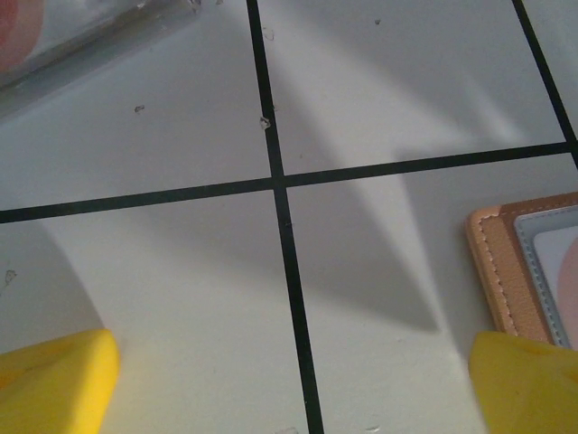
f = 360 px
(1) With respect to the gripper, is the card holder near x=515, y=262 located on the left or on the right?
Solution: Right, I think.
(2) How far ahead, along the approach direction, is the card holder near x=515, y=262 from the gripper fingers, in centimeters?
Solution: About 1.8 centimeters along the axis.
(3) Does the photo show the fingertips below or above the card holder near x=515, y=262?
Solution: In the photo, the fingertips are below the card holder near x=515, y=262.
